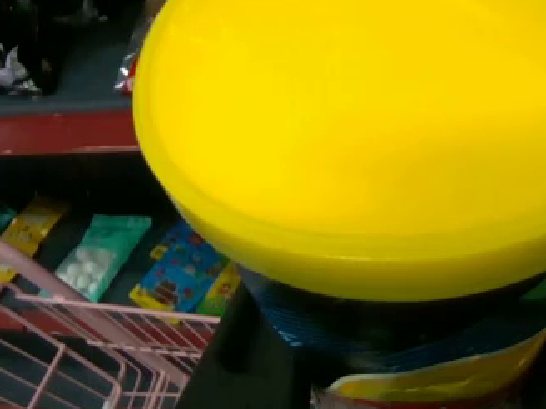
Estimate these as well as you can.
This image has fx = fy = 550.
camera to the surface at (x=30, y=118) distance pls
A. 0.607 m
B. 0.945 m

A

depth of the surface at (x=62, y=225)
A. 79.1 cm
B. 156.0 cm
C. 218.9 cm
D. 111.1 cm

D

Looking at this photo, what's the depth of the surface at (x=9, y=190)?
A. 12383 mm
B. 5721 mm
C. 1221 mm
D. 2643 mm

C

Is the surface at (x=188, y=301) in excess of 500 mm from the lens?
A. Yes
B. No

A

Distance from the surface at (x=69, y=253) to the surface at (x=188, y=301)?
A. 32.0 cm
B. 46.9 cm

A

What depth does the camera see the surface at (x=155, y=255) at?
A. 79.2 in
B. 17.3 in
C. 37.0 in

C

